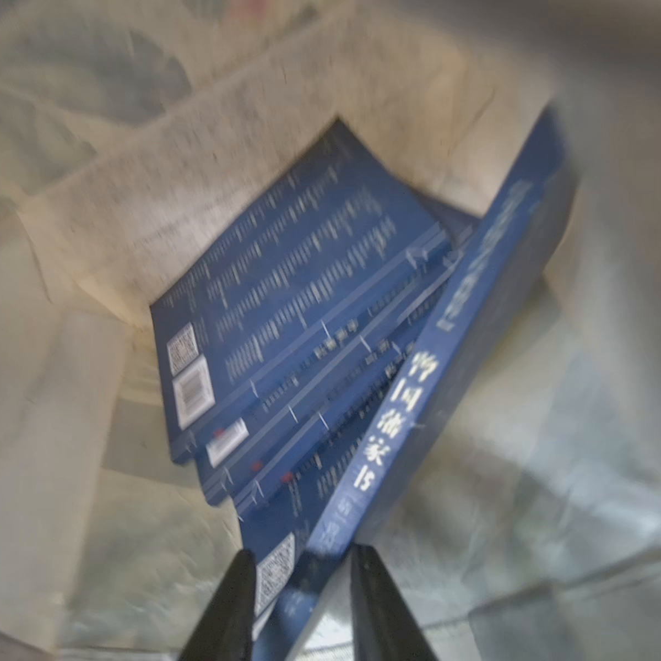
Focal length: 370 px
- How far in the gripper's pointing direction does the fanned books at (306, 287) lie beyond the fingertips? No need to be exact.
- 11 cm
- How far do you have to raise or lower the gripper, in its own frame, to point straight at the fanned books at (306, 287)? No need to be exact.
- Up: 3 cm
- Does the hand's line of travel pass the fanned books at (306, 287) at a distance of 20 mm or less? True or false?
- False
